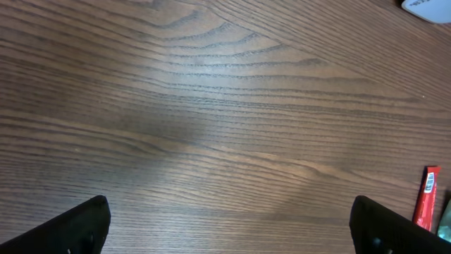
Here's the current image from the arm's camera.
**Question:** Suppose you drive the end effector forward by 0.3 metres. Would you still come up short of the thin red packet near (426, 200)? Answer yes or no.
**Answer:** No.

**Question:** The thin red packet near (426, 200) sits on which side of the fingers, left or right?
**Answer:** Right.

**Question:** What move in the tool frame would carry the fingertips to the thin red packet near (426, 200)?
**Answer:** 0.331 metres right; 0.201 metres down; 0.213 metres forward.

